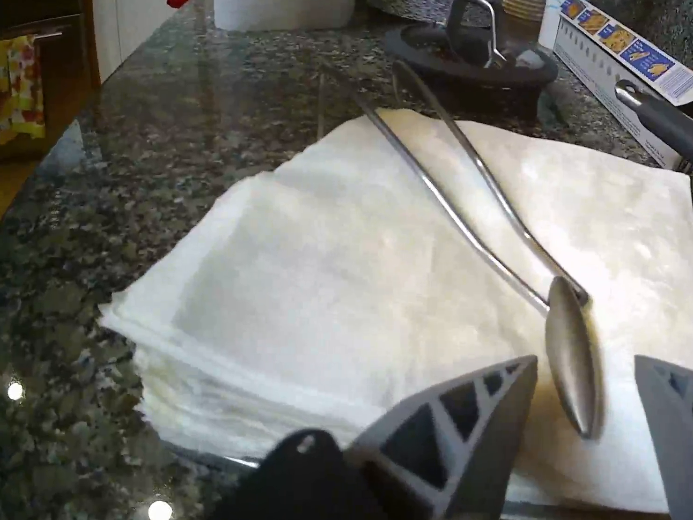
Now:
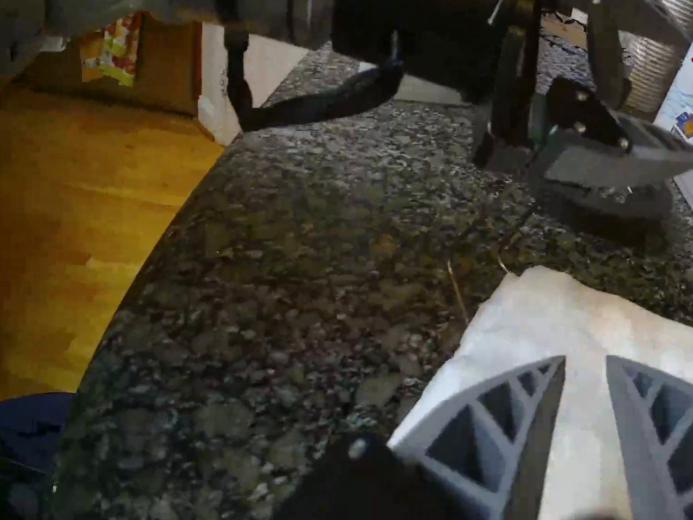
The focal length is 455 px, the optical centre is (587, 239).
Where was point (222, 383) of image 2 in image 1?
[60, 270]
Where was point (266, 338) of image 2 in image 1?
[103, 228]
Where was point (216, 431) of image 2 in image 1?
[51, 310]
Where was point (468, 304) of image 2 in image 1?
hidden
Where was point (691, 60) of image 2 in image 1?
out of view
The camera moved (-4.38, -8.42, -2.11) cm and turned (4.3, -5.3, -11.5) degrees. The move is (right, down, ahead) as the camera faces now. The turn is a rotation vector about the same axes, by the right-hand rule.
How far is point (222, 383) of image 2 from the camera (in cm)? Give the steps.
In image 1: (60, 270)
Lens distortion: too large to triangulate
Depth by eye: about 18.2 cm
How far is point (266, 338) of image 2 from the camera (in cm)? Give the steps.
In image 1: (103, 228)
Lens distortion: too large to triangulate
Depth by eye: about 21.0 cm
